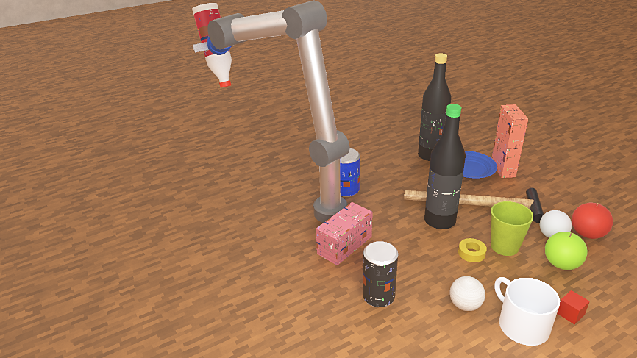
<question>What's the range from the camera to the bottle at column 446, row 174? No need to be exact. Tell me briefly.</question>
<answer>115 centimetres or so.</answer>
<question>Is it the case that the plate at column 478, row 165 lies farther from the camera than the ball at column 554, row 223? Reply YES or NO.</question>
<answer>YES</answer>
<question>What's the z-distance of the point at column 563, row 284 from the camera? No need to be exact. Tell me briefly.</question>
<answer>Approximately 108 centimetres.</answer>
<question>quick q: the point at column 541, row 32 farther from cam than the point at column 151, row 91? Reply YES or NO.</question>
<answer>YES</answer>
<question>How far is the point at column 292, row 92 from where the picture was taken? No need to be exact. Tell me briefly.</question>
<answer>It's 191 centimetres away.</answer>
